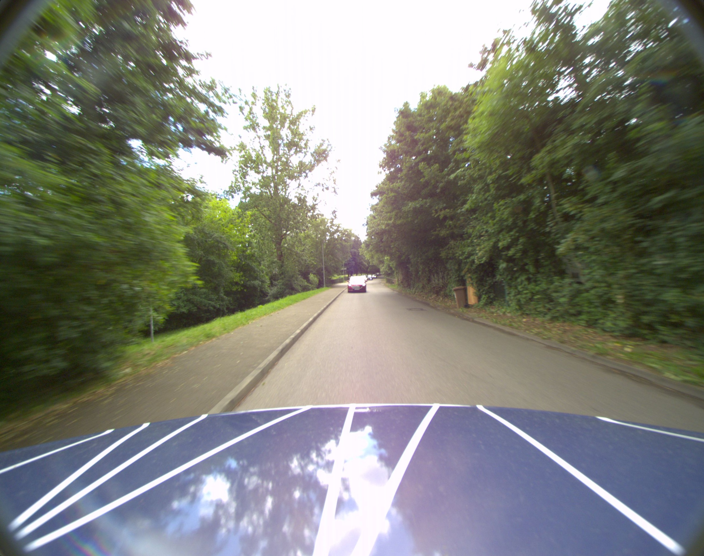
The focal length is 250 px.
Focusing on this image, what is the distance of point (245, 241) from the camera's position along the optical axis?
1286 inches

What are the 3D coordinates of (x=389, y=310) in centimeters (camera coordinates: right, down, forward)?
(172, 142, 1185)

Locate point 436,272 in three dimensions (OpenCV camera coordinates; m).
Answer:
(4.90, -0.45, 14.61)

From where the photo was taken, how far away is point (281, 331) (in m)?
7.50

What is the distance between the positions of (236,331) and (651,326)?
9197mm

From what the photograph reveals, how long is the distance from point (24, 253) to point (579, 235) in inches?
290

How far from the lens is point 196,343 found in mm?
6163

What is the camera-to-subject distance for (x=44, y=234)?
2401 mm

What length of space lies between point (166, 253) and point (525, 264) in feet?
25.6

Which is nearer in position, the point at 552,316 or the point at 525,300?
the point at 552,316

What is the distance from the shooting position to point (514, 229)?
6.58 m

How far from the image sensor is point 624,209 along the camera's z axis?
167 inches

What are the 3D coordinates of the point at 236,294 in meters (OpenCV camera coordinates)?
(-15.63, 1.87, 33.10)

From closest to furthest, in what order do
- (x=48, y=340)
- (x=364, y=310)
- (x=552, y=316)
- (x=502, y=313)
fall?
(x=48, y=340) < (x=552, y=316) < (x=502, y=313) < (x=364, y=310)

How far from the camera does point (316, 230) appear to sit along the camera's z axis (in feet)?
120

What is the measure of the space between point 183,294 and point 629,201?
6.92 metres

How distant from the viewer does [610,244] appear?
440 centimetres

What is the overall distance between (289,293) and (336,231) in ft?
45.1

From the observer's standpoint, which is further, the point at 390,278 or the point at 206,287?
the point at 390,278

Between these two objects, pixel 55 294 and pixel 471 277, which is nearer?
pixel 55 294

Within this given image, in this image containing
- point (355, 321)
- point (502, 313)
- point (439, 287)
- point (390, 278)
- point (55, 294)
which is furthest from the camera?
point (390, 278)

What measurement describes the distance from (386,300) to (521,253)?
10.7 m

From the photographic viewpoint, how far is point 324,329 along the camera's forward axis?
812 cm
